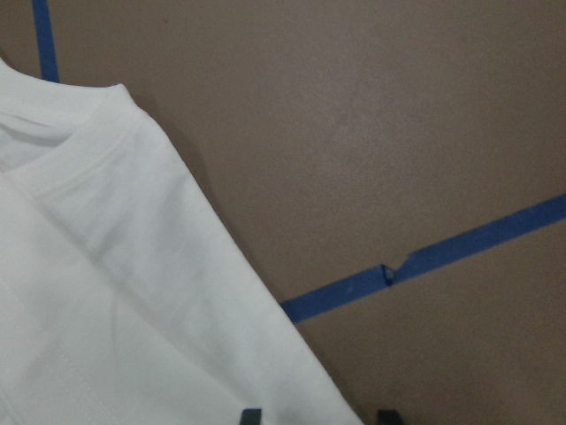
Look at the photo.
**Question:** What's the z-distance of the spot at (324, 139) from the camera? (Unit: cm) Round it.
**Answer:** Estimated at 20 cm.

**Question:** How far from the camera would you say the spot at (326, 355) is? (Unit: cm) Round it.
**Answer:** That's 16 cm.

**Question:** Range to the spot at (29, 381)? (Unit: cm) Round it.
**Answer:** The spot at (29, 381) sits about 17 cm away.

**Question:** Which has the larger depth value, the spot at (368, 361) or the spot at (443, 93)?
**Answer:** The spot at (443, 93), I'd say.

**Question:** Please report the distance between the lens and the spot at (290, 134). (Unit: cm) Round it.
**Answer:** Roughly 20 cm.

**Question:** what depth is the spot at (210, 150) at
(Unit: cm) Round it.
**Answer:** The spot at (210, 150) sits about 20 cm away.

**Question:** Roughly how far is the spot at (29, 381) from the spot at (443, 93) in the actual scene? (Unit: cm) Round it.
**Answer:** That's roughly 23 cm.

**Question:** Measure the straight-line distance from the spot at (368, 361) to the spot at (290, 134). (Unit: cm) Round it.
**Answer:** I'd say 11 cm.

